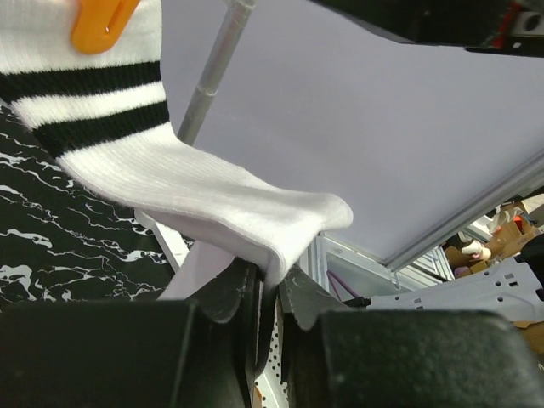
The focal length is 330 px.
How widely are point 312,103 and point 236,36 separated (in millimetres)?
256

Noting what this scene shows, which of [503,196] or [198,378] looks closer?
[198,378]

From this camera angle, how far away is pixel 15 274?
38.8 centimetres

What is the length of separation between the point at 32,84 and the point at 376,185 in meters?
0.641

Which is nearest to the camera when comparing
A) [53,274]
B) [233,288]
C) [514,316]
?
[233,288]

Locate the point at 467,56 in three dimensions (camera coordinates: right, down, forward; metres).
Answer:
(0.296, -0.230, 0.501)

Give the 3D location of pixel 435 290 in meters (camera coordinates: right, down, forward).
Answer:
(0.205, 0.105, 0.416)

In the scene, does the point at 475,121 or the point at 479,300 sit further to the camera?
the point at 475,121

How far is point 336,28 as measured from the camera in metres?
0.482

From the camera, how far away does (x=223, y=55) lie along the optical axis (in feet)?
1.133

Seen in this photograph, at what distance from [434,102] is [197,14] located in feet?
1.320

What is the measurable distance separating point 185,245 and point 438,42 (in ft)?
1.453

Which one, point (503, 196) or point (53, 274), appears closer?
point (53, 274)

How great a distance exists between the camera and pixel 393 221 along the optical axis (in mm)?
749

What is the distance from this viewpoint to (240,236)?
0.336ft

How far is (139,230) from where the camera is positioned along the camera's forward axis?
51.5 cm

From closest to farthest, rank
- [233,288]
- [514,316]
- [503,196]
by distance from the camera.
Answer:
[233,288] → [514,316] → [503,196]

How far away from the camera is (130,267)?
47.0 centimetres

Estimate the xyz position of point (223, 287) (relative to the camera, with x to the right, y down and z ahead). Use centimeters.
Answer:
(-1.3, 2.0, 8.4)

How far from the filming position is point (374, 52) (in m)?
0.503

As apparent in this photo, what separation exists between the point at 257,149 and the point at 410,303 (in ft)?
1.235

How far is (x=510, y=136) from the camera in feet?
1.926

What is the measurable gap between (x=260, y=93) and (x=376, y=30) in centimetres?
41.6
